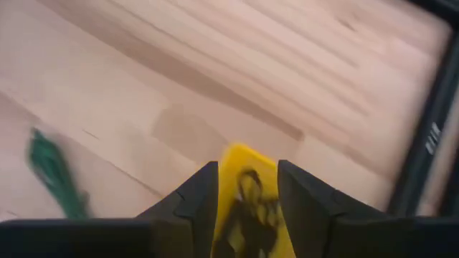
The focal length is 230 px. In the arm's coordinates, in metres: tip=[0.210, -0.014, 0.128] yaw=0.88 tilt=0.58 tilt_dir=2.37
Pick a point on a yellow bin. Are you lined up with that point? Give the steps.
Yellow bin: at (247, 161)
Spot straight below the gripper: (233, 175)
Gap right in the picture ~ 0.012 m
Gap up in the picture ~ 0.012 m
Picture right, in the arm's axes = (cos(yaw), sin(yaw)) = (cos(0.88), sin(0.88)) = (0.637, 0.771)
Picture up, in the arm's axes = (-sin(yaw), cos(yaw)) = (-0.771, 0.637)
Move = gap right * picture right + gap up * picture up = 0.012 * (0.637, 0.771) + 0.012 * (-0.771, 0.637) = (-0.002, 0.017) m
New position = tip + move = (0.210, -0.014) + (-0.002, 0.017) = (0.208, 0.003) m
Length of the move = sqrt((-0.002)**2 + 0.017**2) = 0.017 m
Lined up (within 0.02 m)? 0.017 < 0.02, so yes
